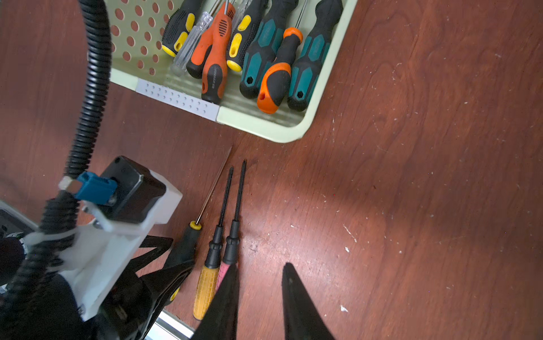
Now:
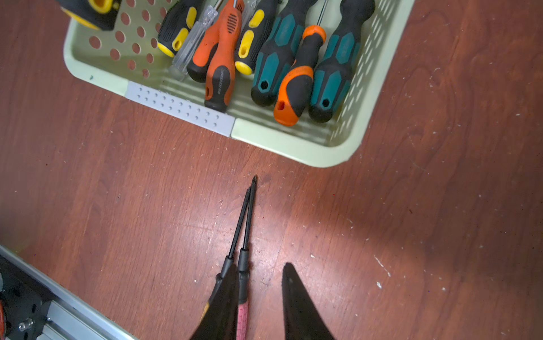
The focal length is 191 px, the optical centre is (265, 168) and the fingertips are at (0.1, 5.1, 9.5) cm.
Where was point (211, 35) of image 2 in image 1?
[206, 38]
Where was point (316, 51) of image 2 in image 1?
[294, 50]
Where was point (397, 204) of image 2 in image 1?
[363, 181]
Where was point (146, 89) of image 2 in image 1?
[152, 84]
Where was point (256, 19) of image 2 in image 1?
[244, 23]
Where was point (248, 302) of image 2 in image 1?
[239, 265]
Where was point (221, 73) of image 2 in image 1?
[214, 71]
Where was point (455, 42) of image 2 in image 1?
[415, 40]
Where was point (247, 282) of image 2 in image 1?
[237, 248]
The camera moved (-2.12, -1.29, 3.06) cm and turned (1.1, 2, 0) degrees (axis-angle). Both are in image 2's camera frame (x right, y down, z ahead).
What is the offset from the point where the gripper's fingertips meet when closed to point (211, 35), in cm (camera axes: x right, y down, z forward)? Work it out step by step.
In image 1: (206, 38)
Lens distortion: small
Corrected for the turn = (206, 38) rotated by (-1.1, -2, 0) degrees = (199, 42)
Parallax in x = 199 − 211 = -12 px
Pixels from centre = 199 − 265 = -66 px
Depth = (focal length × move right − pixels from centre × move ahead) / parallax = (191 × (-2.12) − (-66) × 3.06) / (-12) = (-404.92 − (-201.96)) / (-12) = -202.96 / (-12) = 16.9 cm
Right of the camera ≈ -4.7 cm
Down from the camera ≈ -11.0 cm
From the fingertips = (right, down, depth) − fingertips = (-4.7, -11.0, 16.9) − (0.1, 5.1, 9.5) = (-4.8, -16.1, 7.4) cm
Between the fingers? no
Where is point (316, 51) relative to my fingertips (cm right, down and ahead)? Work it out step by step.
In image 1: (294, 50)
Lens distortion: small
Corrected for the turn = (294, 50) rotated by (-1.1, -2, 0) degrees = (287, 56)
Parallax in x = 287 − 316 = -29 px
Pixels from centre = 287 − 265 = 22 px
Depth = (focal length × move right − pixels from centre × move ahead) / parallax = (191 × (-2.12) − 22 × 3.06) / (-29) = (-404.92 − 67.32) / (-29) = -472.24 / (-29) = 16.3 cm
Right of the camera ≈ 4.4 cm
Down from the camera ≈ -9.3 cm
From the fingertips = (right, down, depth) − fingertips = (4.4, -9.3, 16.3) − (0.1, 5.1, 9.5) = (4.3, -14.4, 6.8) cm
Between the fingers? no
